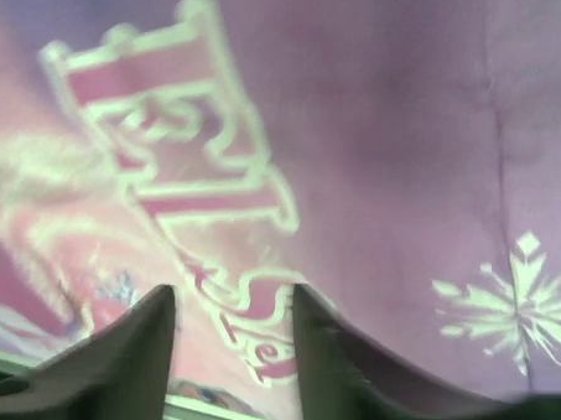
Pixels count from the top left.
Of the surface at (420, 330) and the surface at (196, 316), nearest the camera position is the surface at (420, 330).
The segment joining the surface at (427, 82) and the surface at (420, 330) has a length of 4.6 in.
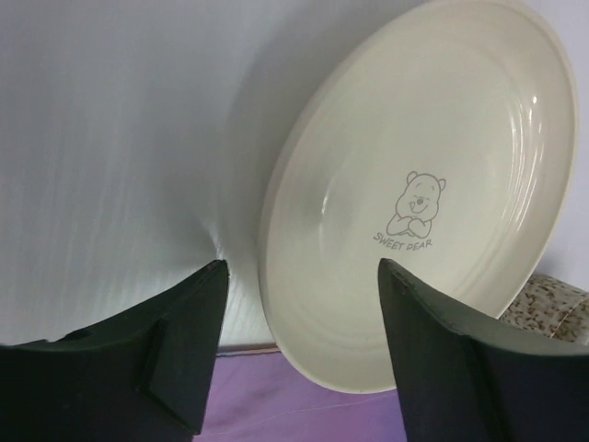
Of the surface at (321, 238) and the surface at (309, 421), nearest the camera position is the surface at (321, 238).
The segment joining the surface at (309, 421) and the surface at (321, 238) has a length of 4.8 in.
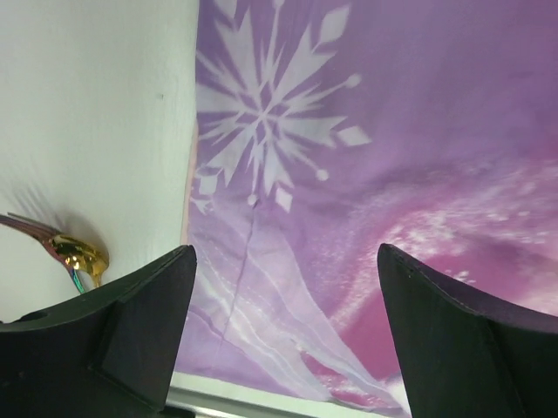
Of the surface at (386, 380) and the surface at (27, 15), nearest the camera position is the surface at (27, 15).
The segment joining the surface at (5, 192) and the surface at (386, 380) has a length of 13.8 in.
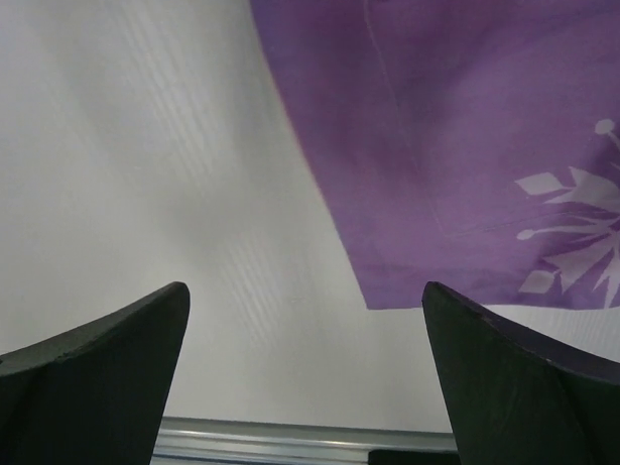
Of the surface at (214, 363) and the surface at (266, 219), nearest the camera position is the surface at (266, 219).
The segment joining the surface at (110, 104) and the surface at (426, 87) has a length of 5.3 in.
